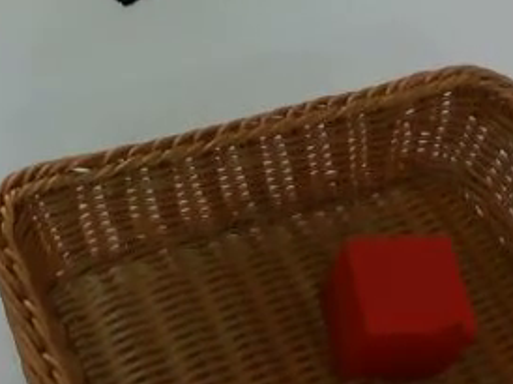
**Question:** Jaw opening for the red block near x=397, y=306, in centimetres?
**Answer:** 6.6 centimetres

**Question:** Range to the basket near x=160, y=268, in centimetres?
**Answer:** 56.4 centimetres

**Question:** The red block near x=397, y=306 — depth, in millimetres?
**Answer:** 500 millimetres

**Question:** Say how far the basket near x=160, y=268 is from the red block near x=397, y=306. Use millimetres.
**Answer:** 119 millimetres

